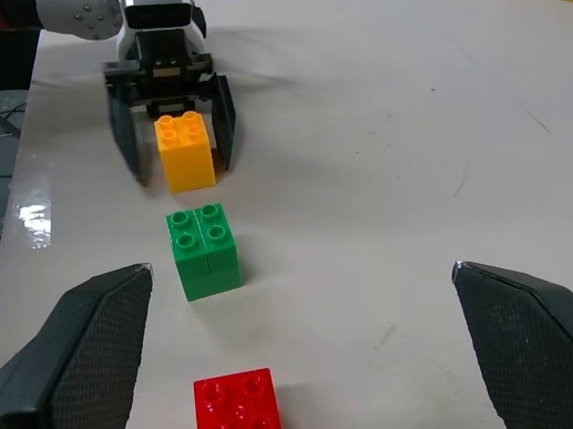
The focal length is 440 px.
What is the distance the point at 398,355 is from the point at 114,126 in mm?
226

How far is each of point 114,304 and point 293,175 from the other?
0.747 feet

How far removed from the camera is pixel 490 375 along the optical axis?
0.287 ft

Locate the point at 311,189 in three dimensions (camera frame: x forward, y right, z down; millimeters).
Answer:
(287, 16, -16)

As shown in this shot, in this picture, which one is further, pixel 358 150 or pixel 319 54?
pixel 319 54

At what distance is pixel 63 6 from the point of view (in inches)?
12.42

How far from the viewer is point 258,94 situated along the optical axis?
36.1 centimetres

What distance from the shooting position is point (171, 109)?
0.325 m

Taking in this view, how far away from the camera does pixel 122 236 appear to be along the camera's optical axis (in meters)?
0.259

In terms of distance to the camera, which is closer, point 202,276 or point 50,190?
point 202,276

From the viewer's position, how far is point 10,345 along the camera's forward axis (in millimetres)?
210

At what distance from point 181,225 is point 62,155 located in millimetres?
155

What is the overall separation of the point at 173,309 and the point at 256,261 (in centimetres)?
5.3

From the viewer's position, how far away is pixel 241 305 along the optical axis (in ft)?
0.749

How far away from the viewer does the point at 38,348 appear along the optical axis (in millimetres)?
60

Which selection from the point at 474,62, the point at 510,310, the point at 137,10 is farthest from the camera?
the point at 474,62

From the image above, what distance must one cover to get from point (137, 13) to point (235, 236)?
141 millimetres

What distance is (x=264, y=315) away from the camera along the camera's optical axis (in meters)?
0.224

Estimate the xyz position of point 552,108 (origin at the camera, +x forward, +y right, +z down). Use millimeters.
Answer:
(355, 208, -83)

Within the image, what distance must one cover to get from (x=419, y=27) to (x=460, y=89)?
116 mm

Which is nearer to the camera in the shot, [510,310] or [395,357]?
[510,310]

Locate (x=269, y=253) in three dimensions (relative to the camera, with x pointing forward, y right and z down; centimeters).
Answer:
(25.2, -1.0, 2.3)

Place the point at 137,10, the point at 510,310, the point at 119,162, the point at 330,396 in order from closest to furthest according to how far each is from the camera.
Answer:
1. the point at 510,310
2. the point at 330,396
3. the point at 137,10
4. the point at 119,162
